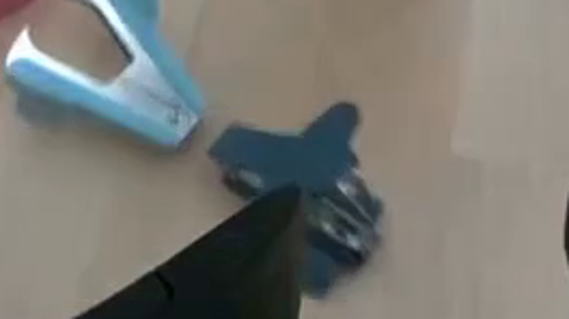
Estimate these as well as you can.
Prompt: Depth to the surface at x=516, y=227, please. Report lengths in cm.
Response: around 22.4 cm

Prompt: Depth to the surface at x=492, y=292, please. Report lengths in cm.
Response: around 21.5 cm

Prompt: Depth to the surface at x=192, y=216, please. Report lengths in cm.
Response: around 21.7 cm

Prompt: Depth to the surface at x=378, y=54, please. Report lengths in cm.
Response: around 24.6 cm

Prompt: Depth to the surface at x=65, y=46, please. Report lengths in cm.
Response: around 23.7 cm

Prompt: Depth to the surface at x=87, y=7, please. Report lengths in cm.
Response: around 22.2 cm

